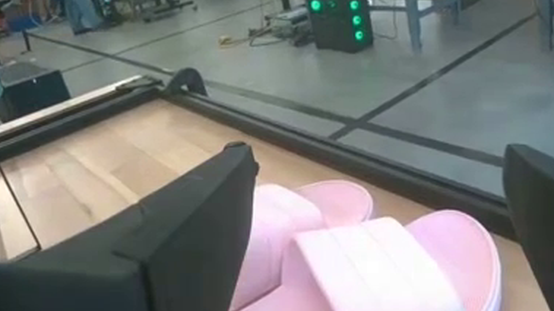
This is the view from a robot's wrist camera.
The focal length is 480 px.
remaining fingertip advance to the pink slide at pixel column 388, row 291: 3.8 inches.
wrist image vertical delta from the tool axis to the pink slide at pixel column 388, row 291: Down: 5.0 inches.
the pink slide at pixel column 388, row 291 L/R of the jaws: Right.
